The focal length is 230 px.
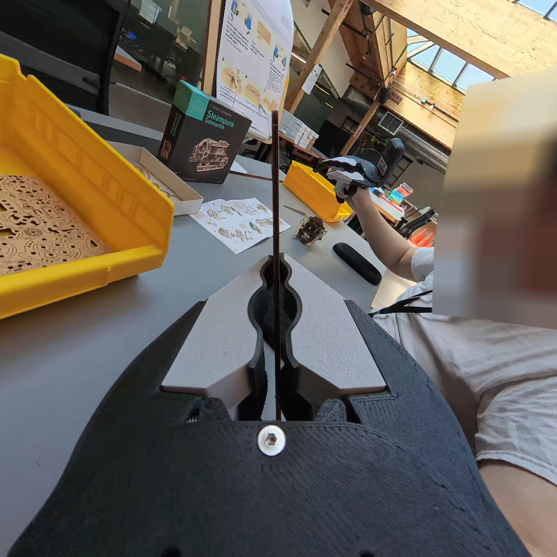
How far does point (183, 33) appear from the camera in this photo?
374.3cm

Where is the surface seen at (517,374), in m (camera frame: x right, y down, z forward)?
(0.308, 0.123, 0.302)

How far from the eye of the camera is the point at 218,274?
0.36 metres

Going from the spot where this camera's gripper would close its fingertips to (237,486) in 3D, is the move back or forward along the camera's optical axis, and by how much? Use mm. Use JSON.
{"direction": "back", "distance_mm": 109}

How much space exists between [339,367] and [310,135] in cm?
424.6

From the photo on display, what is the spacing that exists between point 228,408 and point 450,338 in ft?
1.54

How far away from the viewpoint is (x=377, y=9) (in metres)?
3.73

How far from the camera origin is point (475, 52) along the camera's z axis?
3.27 m

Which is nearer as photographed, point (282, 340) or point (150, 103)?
point (282, 340)

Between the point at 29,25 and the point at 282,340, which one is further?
the point at 29,25

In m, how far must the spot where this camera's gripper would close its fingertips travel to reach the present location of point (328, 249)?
0.61

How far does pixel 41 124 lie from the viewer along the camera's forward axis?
0.28 m

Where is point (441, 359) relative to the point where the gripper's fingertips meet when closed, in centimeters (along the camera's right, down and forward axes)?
(27.5, 15.0, 24.1)

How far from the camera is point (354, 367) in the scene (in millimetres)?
69

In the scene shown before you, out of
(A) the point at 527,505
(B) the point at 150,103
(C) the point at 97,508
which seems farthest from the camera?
(B) the point at 150,103

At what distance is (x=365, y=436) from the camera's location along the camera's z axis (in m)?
0.05

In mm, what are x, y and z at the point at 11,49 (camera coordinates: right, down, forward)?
(-1016, -873, 891)

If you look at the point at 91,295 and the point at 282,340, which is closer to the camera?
the point at 91,295

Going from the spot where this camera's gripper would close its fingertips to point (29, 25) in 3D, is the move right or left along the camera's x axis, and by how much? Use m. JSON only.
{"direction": "left", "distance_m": 0.940}

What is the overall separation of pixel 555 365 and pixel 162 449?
42.9 cm

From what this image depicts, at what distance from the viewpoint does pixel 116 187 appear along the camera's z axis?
259 mm

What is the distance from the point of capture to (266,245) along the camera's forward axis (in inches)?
20.61

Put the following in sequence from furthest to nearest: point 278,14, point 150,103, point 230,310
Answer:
point 150,103 → point 278,14 → point 230,310

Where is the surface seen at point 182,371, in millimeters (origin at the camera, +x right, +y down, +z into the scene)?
(-28, 28, 69)

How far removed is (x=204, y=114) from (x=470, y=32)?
16.538 feet

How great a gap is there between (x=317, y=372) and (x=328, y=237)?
0.80 metres

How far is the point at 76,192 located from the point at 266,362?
1.019 ft
